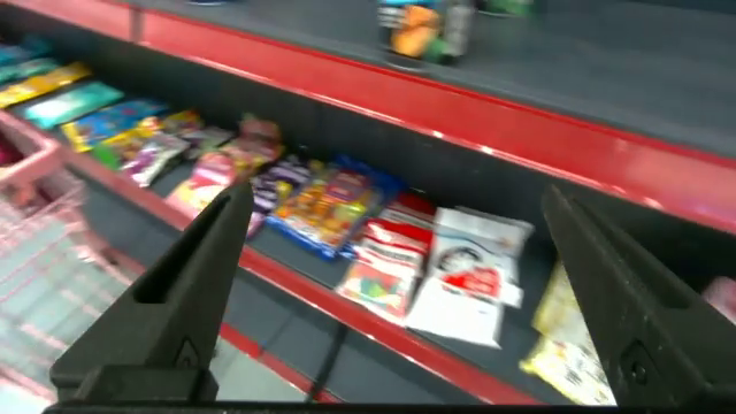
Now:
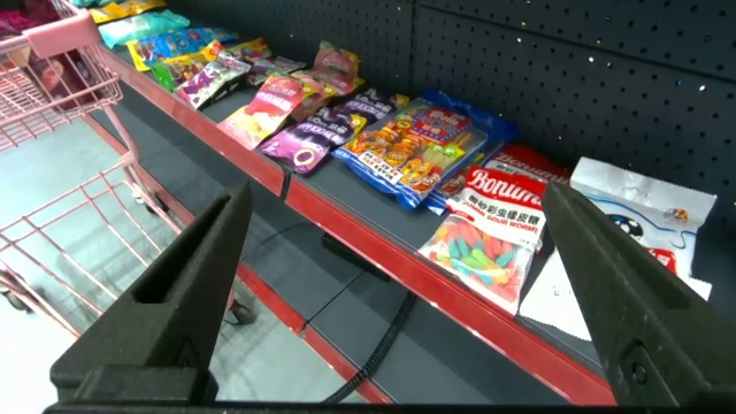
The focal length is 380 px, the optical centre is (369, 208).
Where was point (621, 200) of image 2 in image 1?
[468, 235]
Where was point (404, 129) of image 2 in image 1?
[319, 193]
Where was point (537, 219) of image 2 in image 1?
[412, 258]
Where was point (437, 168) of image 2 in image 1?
[345, 224]
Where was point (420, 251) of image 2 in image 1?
[335, 289]
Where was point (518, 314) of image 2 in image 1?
[406, 326]
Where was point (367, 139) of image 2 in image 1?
[292, 205]
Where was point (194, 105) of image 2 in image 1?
[139, 183]
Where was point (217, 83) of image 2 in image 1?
[159, 162]
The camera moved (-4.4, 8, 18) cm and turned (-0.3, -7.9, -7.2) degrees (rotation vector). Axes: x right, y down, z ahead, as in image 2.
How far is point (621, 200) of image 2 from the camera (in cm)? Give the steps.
Match in image 1: (468, 235)
Lens distortion: small
Without the rotation = (468, 235) rotated by (0.3, 7.9, 7.2) degrees = (522, 250)
Parallax in x = 522 - 621 = -99 px
Pixels from centre = 522 - 369 = 153 px
Depth = (focal length * move right - pixels from centre * move ahead) / parallax = (380 * (-4.4) - 153 * 18) / (-99) = (-1672 - 2754) / (-99) = -4426 / (-99) = 44.7 cm
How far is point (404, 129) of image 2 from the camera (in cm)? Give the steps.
Match in image 1: (319, 193)
Lens distortion: small
Without the rotation = (319, 193) rotated by (0.3, 7.9, 7.2) degrees = (374, 188)
Parallax in y = 188 - 129 = 59 px
Pixels from centre = 188 - 208 = -20 px
Depth = (focal length * move down - pixels from centre * move ahead) / parallax = (380 * 8 - (-20) * 18) / 59 = (3040 - (-360)) / 59 = 3400 / 59 = 57.6 cm
